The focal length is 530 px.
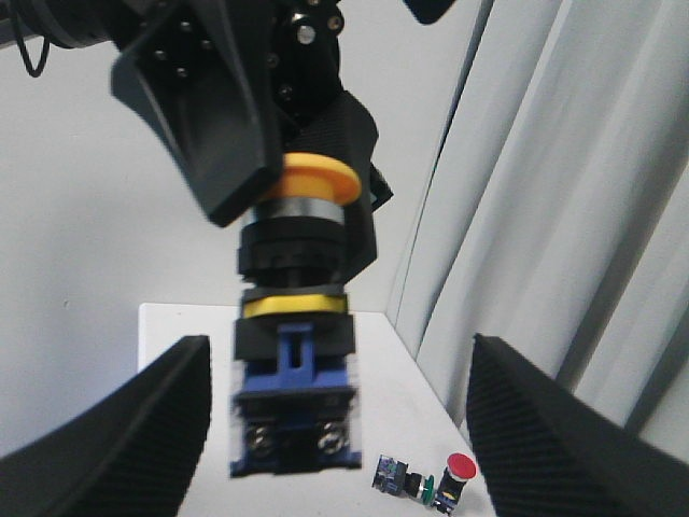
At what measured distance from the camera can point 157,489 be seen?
0.08m

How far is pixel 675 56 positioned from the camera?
548 mm

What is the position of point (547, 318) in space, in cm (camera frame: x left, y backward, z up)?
(-26.8, -69.2, -9.4)

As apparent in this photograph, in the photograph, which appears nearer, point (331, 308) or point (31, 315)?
point (331, 308)

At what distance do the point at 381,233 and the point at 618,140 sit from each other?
1.594 ft

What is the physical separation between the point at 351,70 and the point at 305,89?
0.70 m

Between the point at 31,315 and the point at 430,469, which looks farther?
the point at 31,315

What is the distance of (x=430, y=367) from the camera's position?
958 millimetres

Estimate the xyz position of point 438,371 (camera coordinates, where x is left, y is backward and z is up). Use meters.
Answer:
(-0.171, -0.932, -0.219)

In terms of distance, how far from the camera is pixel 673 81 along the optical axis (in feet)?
1.81

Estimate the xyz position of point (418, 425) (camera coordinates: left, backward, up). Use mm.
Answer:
(-124, -852, -288)

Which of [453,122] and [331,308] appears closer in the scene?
[331,308]

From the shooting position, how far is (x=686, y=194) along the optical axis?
1.715 ft

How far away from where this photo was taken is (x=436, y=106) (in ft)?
3.03

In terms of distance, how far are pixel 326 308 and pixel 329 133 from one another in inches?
3.32

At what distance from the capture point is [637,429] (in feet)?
1.97

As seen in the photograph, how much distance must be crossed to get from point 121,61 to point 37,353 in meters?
0.93

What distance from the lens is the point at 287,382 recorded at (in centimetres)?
11.9

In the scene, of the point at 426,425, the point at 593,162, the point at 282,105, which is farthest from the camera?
the point at 426,425

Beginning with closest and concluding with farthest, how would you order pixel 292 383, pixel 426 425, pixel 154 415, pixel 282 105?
pixel 154 415 < pixel 292 383 < pixel 282 105 < pixel 426 425

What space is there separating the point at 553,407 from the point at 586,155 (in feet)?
2.23

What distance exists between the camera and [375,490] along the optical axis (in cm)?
72.4

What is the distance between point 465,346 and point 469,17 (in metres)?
0.54
